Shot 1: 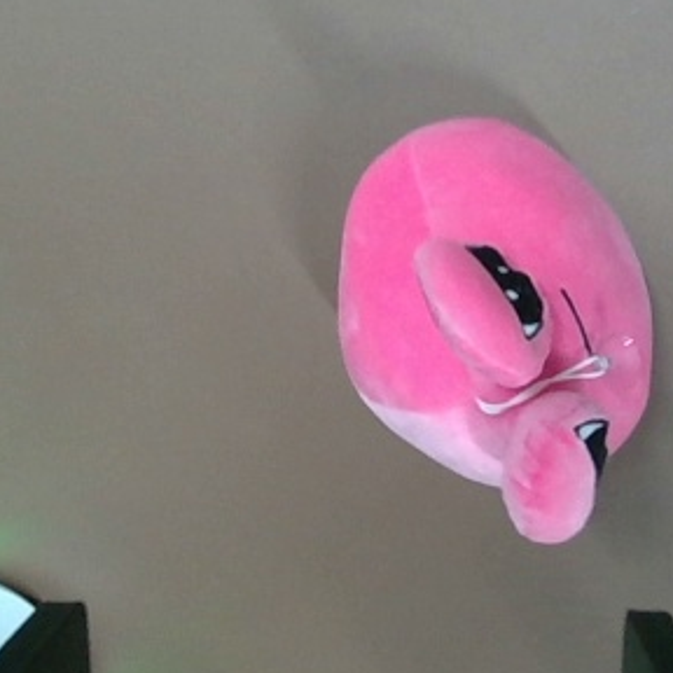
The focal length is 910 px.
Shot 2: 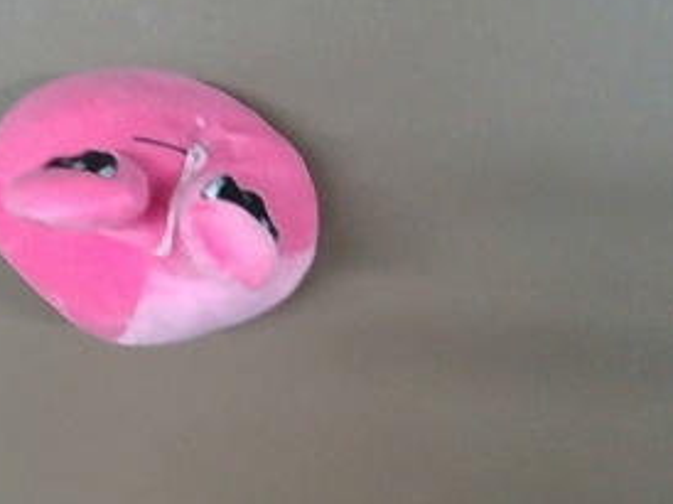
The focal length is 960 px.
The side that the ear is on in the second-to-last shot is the right.
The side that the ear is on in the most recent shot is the left.
